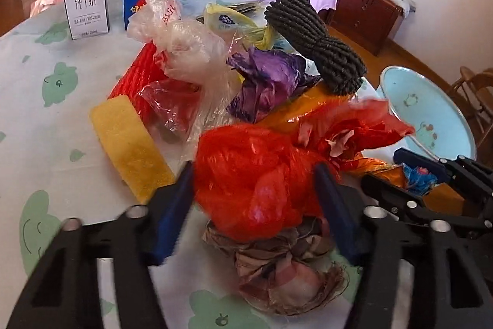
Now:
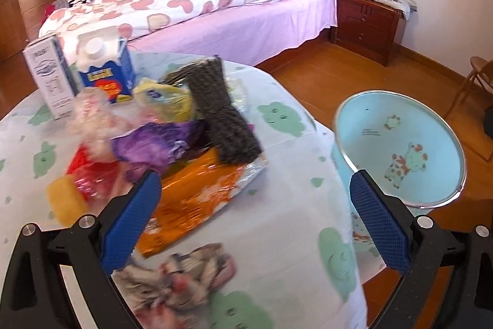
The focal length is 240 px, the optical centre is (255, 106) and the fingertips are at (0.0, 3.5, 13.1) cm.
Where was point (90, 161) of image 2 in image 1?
[167, 77]
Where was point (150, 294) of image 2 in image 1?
[279, 250]
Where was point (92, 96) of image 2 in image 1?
[170, 1]
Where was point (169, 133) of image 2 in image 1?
[290, 59]
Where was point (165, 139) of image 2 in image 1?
[289, 63]
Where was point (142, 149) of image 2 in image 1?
[278, 67]
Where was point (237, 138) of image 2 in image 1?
[351, 65]
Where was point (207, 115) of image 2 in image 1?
[307, 45]
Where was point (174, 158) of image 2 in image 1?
[294, 88]
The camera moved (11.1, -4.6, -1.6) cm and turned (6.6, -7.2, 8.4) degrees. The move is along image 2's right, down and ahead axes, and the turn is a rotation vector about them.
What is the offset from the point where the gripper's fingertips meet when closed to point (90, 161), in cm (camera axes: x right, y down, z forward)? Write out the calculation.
In image 1: (167, 77)
Lens distortion: too large to triangulate
Estimated depth ~ 18.4 cm
Right of the camera ~ -15.8 cm
Down from the camera ~ 5.3 cm
Offset = (right, down, depth) - fingertips = (-15.8, 5.3, 18.4) - (0.0, 3.5, 13.1) = (-15.8, 1.8, 5.3) cm
If I closed now, would that point be between the fingertips? no
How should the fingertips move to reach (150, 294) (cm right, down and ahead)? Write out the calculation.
In image 1: (279, 250)
Lens distortion: too large to triangulate
Estimated depth ~ 11.1 cm
Right of the camera ~ -7.0 cm
Down from the camera ~ 12.5 cm
Offset = (right, down, depth) - fingertips = (-7.0, 12.5, 11.1) - (0.0, 3.5, 13.1) = (-7.0, 9.0, -2.0) cm
If I closed now, would that point be between the fingertips? no
